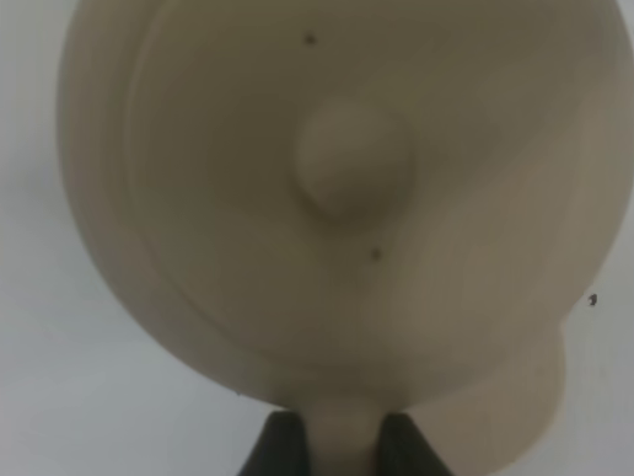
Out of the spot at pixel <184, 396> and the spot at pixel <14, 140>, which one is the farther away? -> the spot at pixel <184, 396>
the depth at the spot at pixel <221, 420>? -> about 313 millimeters
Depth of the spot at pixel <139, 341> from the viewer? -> about 300 millimeters
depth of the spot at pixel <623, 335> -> about 276 millimeters
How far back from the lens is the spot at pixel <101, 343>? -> about 305 millimeters
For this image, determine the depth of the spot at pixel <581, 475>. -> about 310 millimeters
